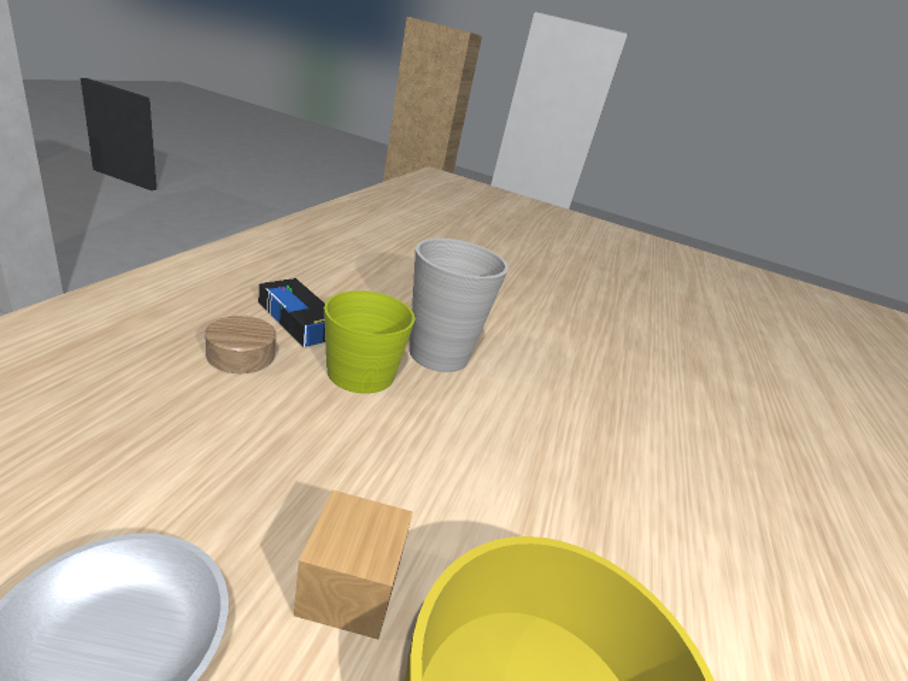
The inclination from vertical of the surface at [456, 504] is 90°.
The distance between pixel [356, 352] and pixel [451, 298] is 8 cm.
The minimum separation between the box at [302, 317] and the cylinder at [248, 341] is 2 cm.
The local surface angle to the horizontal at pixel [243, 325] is 0°.
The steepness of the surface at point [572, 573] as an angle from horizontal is 86°.
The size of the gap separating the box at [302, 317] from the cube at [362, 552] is 19 cm.
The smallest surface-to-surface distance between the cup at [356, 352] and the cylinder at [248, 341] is 4 cm.
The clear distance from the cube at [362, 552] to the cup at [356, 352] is 13 cm.
